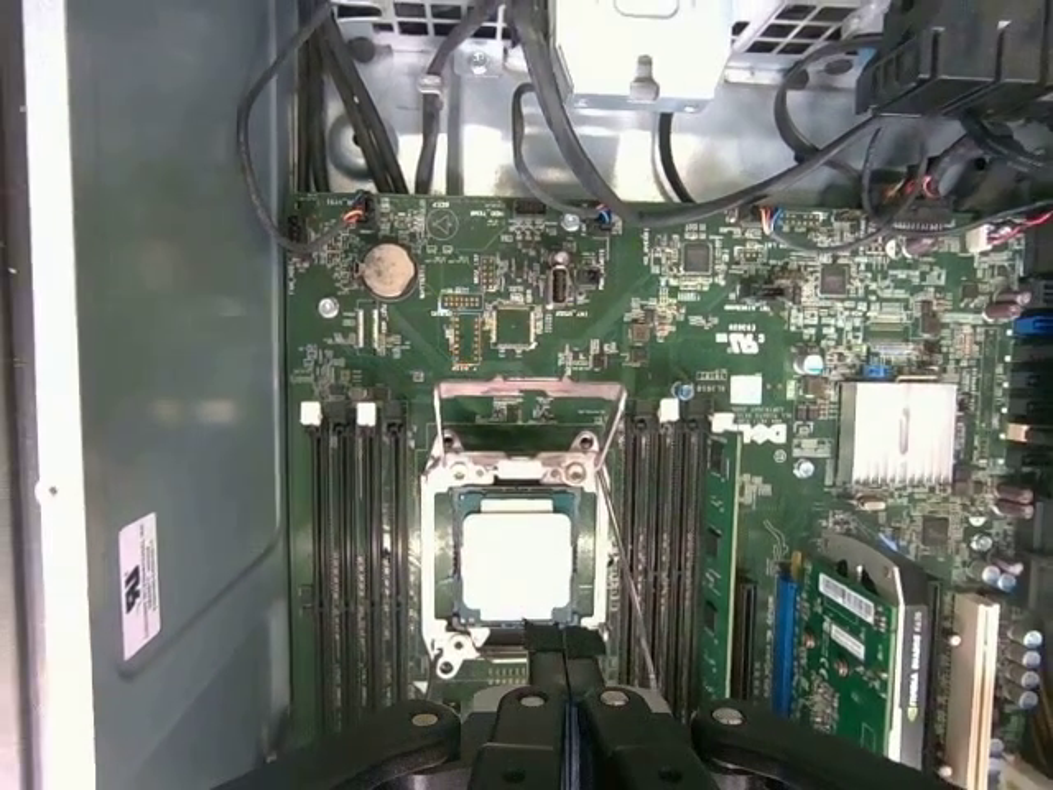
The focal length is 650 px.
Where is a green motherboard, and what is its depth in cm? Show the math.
Position in the image: (700, 354)
Endpoints: (289, 467), (995, 477)
Span in the image = sqrt((995 - 289)^2 + (477 - 467)^2) = 706 px
Real span ≈ 30.2 cm
Distance = focal length * real span / span in the image = 650 * 30.2 / 706 = 27.8 cm
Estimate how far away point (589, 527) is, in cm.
27.1
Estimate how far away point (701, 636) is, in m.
0.271
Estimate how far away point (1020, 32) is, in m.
0.192
